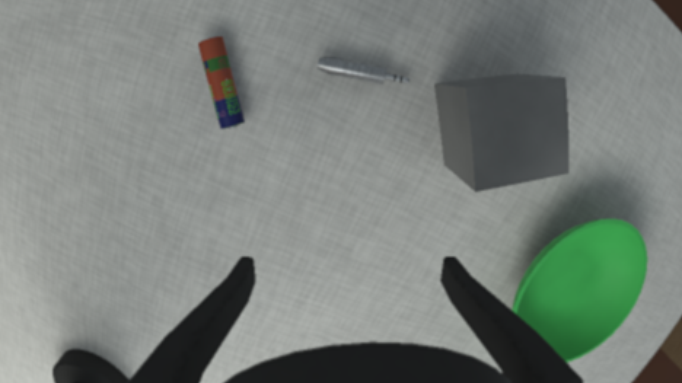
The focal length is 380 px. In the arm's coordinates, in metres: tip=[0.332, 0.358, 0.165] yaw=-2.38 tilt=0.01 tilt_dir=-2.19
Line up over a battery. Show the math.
Battery: at (220, 82)
Spot straight below the gripper: (343, 209)
Offset right in the picture: about -0.066 m
Offset up in the picture: about 0.078 m
Picture right, in the arm's axes = (cos(yaw), sin(yaw)) = (cos(-2.38), sin(-2.38)) = (-0.724, -0.690)
Picture up, in the arm's axes = (-sin(yaw), cos(yaw)) = (0.690, -0.724)
Move = offset right * picture right + offset up * picture up = -0.066 * (-0.724, -0.690) + 0.078 * (0.690, -0.724) = (0.102, -0.011) m
Goal = tip + move = (0.332, 0.358) + (0.102, -0.011) = (0.434, 0.347) m
Distance to move = sqrt(0.102^2 + (-0.011)^2) = 0.103 m
Lined up already (within 0.02 m)? 0.103 >= 0.02, so no
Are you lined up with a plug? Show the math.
Plug: at (357, 70)
Spot straight below the gripper: (343, 209)
Offset right in the picture: about 0.007 m
Offset up in the picture: about 0.082 m
Picture right, in the arm's axes = (cos(yaw), sin(yaw)) = (cos(-2.38), sin(-2.38)) = (-0.724, -0.690)
Picture up, in the arm's axes = (-sin(yaw), cos(yaw)) = (0.690, -0.724)
Move = offset right * picture right + offset up * picture up = 0.007 * (-0.724, -0.690) + 0.082 * (0.690, -0.724) = (0.052, -0.064) m
Goal = tip + move = (0.332, 0.358) + (0.052, -0.064) = (0.384, 0.294) m
Distance to move = sqrt(0.052^2 + (-0.064)^2) = 0.082 m
Lined up (within 0.02 m)? 0.082 >= 0.02, so no
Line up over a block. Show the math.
Block: at (504, 128)
Spot straight below the gripper: (343, 209)
Offset right in the picture: about 0.071 m
Offset up in the picture: about 0.059 m
Picture right, in the arm's axes = (cos(yaw), sin(yaw)) = (cos(-2.38), sin(-2.38)) = (-0.724, -0.690)
Picture up, in the arm's axes = (-sin(yaw), cos(yaw)) = (0.690, -0.724)
Move = offset right * picture right + offset up * picture up = 0.071 * (-0.724, -0.690) + 0.059 * (0.690, -0.724) = (-0.011, -0.092) m
Goal = tip + move = (0.332, 0.358) + (-0.011, -0.092) = (0.321, 0.266) m
Distance to move = sqrt((-0.011)^2 + (-0.092)^2) = 0.093 m
Lined up already (within 0.02 m)? 0.093 >= 0.02, so no
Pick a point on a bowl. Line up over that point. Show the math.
Bowl: at (583, 286)
Spot straight below the gripper: (343, 209)
Offset right in the picture: about 0.189 m
Offset up in the picture: about -0.066 m
Picture right, in the arm's axes = (cos(yaw), sin(yaw)) = (cos(-2.38), sin(-2.38)) = (-0.724, -0.690)
Picture up, in the arm's axes = (-sin(yaw), cos(yaw)) = (0.690, -0.724)
Move = offset right * picture right + offset up * picture up = 0.189 * (-0.724, -0.690) + (-0.066) * (0.690, -0.724) = (-0.182, -0.083) m
Goal = tip + move = (0.332, 0.358) + (-0.182, -0.083) = (0.150, 0.275) m
Distance to move = sqrt((-0.182)^2 + (-0.083)^2) = 0.200 m
Lined up already (within 0.02 m)? 0.200 >= 0.02, so no
